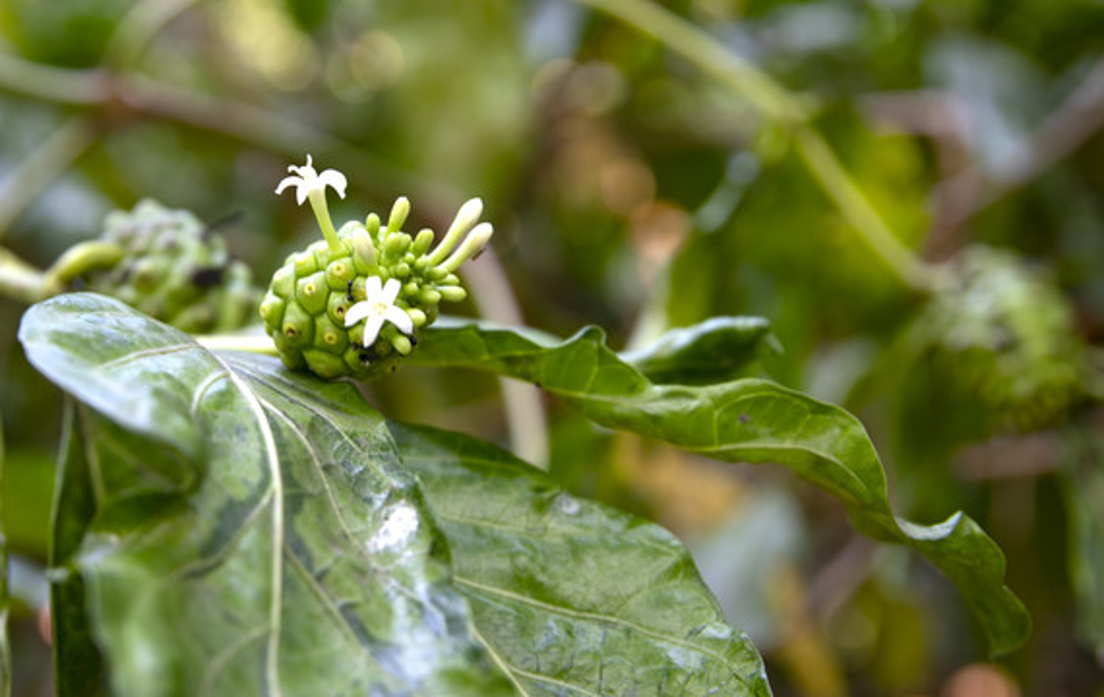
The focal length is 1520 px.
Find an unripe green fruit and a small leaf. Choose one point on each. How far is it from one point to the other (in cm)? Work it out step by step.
Unripe green fruit: pixel (349, 287), depth ≈ 27.8 cm
Small leaf: pixel (742, 440), depth ≈ 28.5 cm
Offset across the image ≈ 7.8 cm
Depth offset = 28.5 - 27.8 = 0.7 cm
Total distance = √(offset across the image² + depth offset²) = √(7.8² + 0.7²) = 7.8 cm
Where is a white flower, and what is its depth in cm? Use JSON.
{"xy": [312, 181], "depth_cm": 29.5}
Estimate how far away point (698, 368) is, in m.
0.324
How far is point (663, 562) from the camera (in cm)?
28.3
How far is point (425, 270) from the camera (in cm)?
28.4
